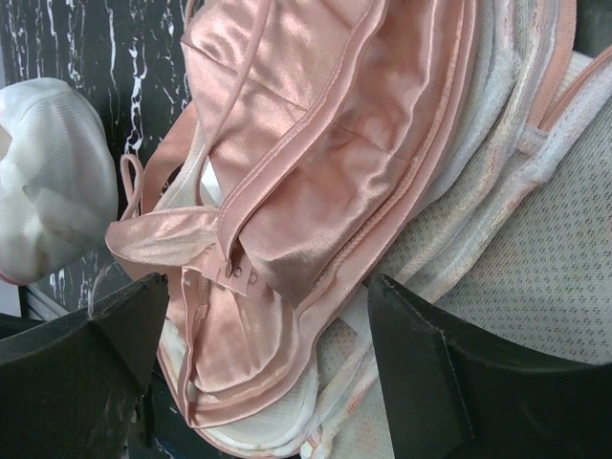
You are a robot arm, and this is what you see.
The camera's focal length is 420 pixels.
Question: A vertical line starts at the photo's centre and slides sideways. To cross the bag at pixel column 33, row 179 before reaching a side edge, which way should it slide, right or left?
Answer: left

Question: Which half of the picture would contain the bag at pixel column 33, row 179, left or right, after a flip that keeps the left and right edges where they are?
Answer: left

